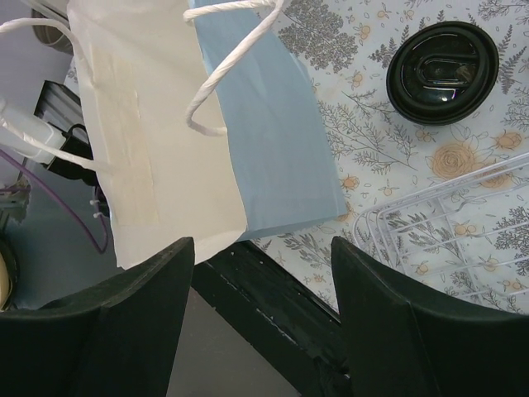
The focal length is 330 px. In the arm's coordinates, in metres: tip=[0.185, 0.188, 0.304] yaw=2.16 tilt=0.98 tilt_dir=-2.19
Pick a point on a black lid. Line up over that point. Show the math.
Black lid: at (443, 70)
Going straight down, the gripper lands at: (373, 220)
Offset right in the image ≈ 0.077 m
Offset up in the image ≈ 0.135 m
Image right, in the arm's axes = (cos(yaw), sin(yaw)) = (cos(2.16), sin(2.16)) = (-0.556, 0.831)
Image up, in the arm's axes = (-sin(yaw), cos(yaw)) = (-0.831, -0.556)
Move = offset right * image right + offset up * image up = 0.077 * (-0.556, 0.831) + 0.135 * (-0.831, -0.556) = (-0.155, -0.011) m
Goal = tip + move = (0.185, 0.188) + (-0.155, -0.011) = (0.030, 0.177) m
Length of the move = sqrt((-0.155)^2 + (-0.011)^2) = 0.155 m
Lined up to begin with (within 0.02 m)? 0.155 >= 0.02, so no
